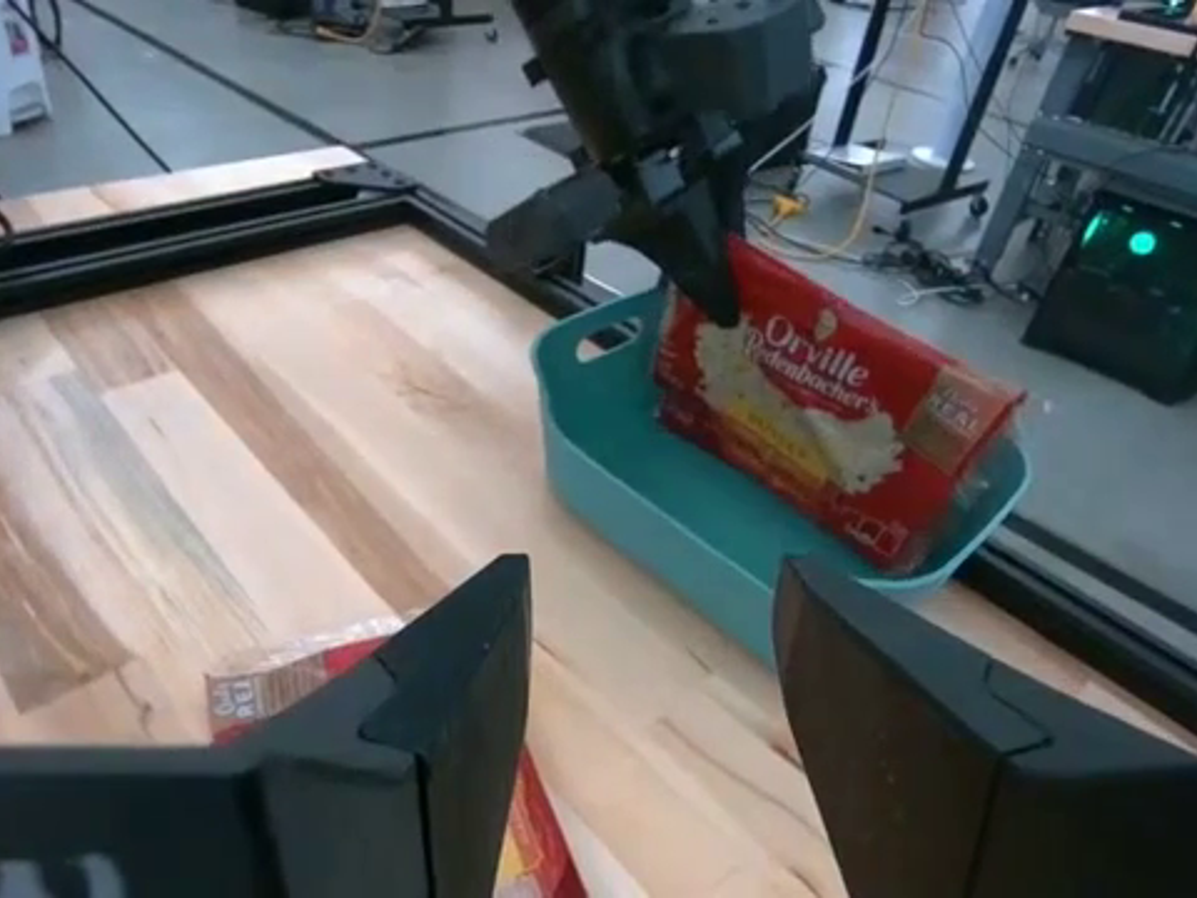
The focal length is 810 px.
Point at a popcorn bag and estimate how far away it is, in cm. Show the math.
Position in the image: (809, 395)
Edges: (664, 325), (973, 492)
Size in pixels = sqrt((973 - 664)^2 + (492 - 325)^2) = 351 px
Physical size: about 17.2 cm
Distance = focal length * physical size / size in pixels = 810 * 17.2 / 351 = 39.7 cm
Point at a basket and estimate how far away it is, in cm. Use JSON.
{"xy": [709, 564], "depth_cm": 32.9}
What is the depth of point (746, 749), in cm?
31.1
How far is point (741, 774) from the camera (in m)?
0.30
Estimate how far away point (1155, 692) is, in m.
0.35
